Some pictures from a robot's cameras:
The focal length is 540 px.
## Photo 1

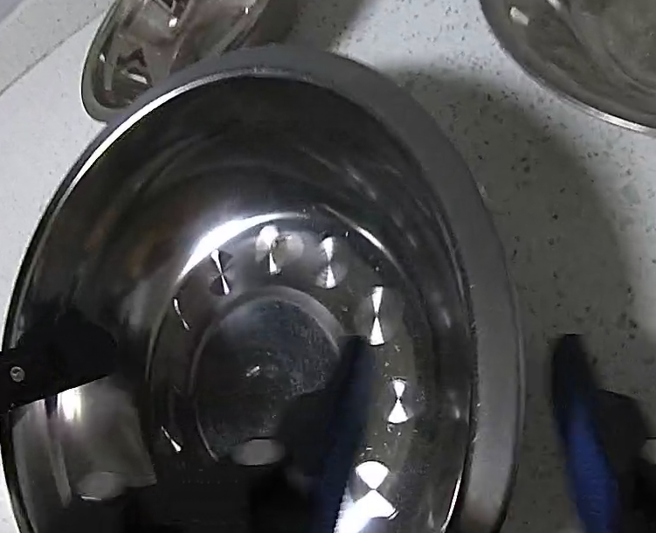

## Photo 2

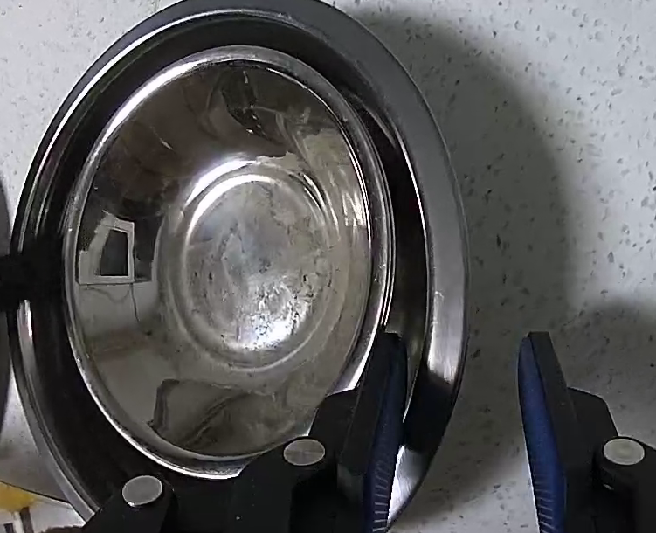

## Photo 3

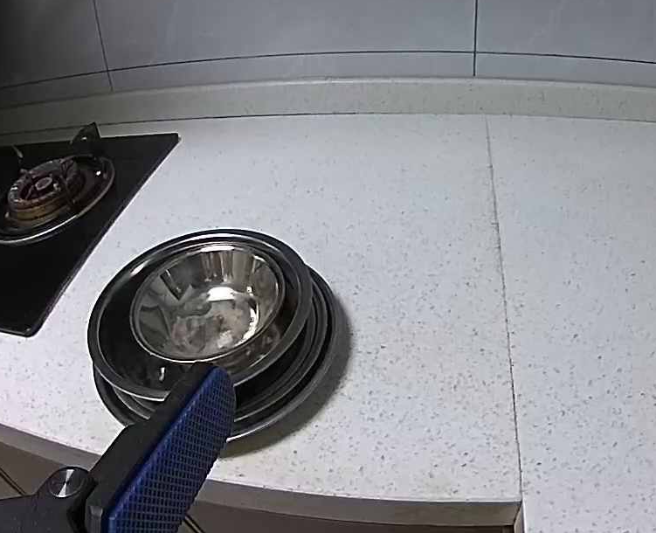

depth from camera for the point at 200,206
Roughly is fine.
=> 59 centimetres
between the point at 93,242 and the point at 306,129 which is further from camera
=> the point at 306,129
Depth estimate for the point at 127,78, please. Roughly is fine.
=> 79 centimetres
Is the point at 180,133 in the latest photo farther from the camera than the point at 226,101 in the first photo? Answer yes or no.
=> yes
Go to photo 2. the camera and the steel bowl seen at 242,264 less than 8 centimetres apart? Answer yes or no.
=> no
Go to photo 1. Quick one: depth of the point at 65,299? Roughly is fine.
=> 18 centimetres
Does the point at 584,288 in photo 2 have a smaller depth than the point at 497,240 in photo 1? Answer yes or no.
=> no
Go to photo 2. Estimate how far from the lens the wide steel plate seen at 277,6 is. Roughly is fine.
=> 14 centimetres
